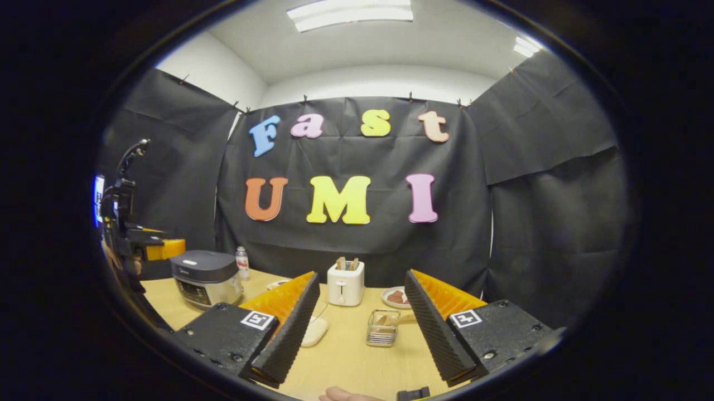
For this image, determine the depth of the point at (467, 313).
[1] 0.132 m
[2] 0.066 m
[2]
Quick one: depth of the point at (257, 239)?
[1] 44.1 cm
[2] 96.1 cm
[2]
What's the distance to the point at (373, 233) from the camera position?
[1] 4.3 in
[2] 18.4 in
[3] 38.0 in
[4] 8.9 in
[3]
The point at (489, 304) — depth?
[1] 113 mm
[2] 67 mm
[2]
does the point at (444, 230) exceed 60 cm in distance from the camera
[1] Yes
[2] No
[1]
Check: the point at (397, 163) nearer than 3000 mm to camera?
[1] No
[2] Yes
[2]
